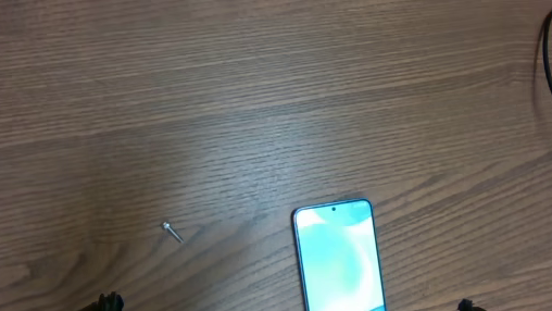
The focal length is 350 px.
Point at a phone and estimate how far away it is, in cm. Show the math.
Position in the image: (335, 226)
Opposite edges: (305, 296), (381, 285)
Size in pixels = sqrt((381 - 305)^2 + (296 - 285)^2) = 77 px
True size: about 7.3 cm
Distance from the camera = focal length * true size / size in pixels = 350 * 7.3 / 77 = 33.2 cm
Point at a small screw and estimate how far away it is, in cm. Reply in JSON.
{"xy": [167, 228], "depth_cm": 29.0}
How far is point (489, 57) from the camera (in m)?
0.374
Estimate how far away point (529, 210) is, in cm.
38.2
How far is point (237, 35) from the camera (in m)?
0.309
